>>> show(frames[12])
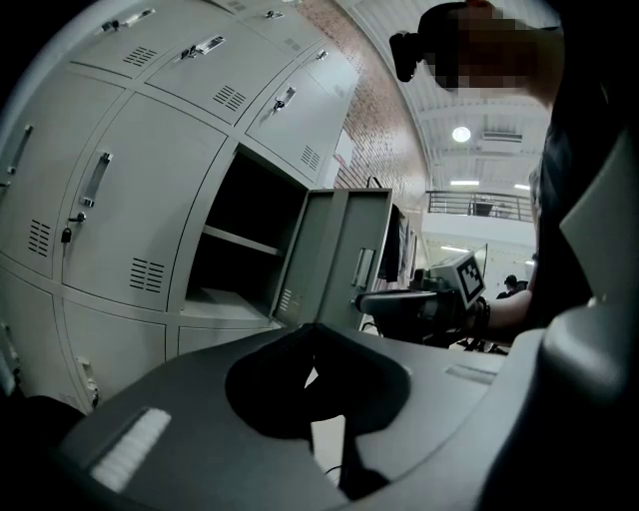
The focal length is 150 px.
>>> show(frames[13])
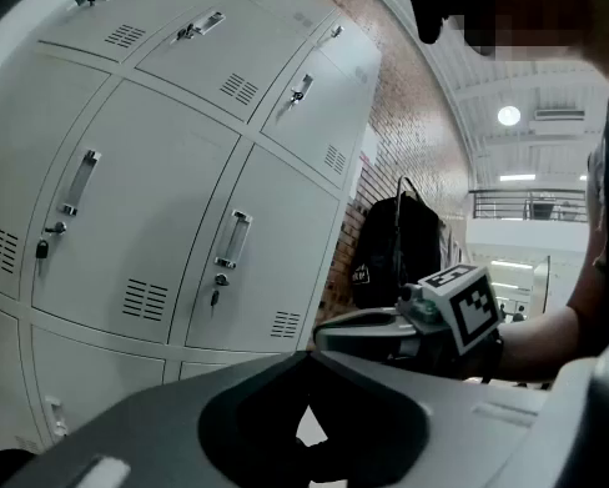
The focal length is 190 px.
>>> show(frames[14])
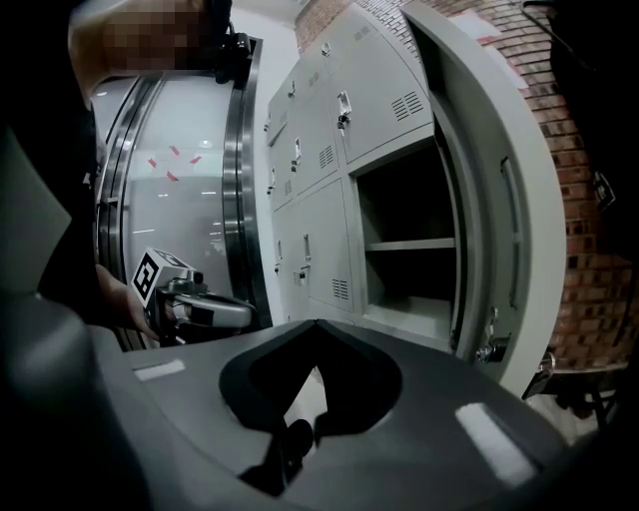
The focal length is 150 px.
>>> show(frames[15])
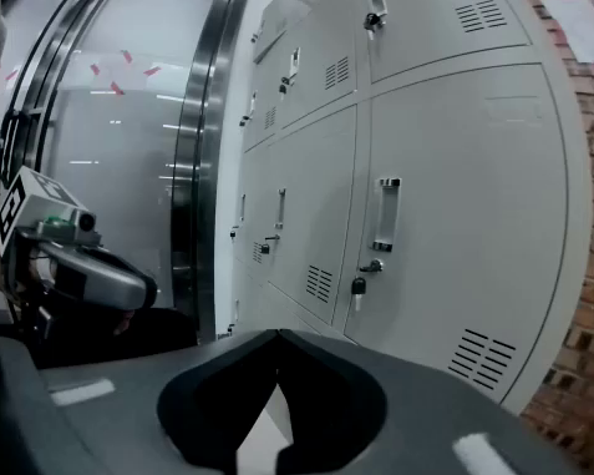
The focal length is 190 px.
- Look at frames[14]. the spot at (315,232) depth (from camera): 55.6 centimeters.
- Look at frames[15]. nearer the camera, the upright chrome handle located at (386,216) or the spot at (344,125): The upright chrome handle located at (386,216).
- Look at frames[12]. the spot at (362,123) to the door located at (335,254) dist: 196.5 centimeters.
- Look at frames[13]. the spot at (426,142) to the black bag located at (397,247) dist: 207.7 centimeters.
